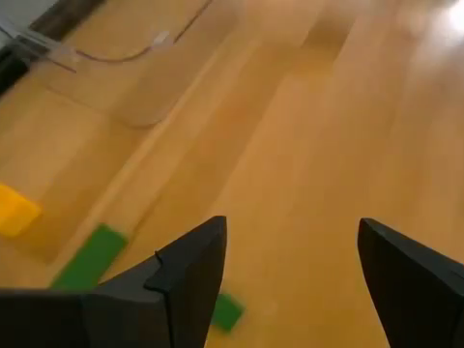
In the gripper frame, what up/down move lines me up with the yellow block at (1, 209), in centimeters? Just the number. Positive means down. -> 5
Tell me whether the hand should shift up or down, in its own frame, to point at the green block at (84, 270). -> down
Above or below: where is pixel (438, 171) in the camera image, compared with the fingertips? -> above
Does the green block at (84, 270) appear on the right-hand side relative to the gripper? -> no
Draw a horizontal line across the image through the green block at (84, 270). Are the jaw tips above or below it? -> above
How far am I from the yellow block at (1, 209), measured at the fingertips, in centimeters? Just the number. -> 26
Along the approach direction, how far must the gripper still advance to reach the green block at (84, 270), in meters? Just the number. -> 0.12
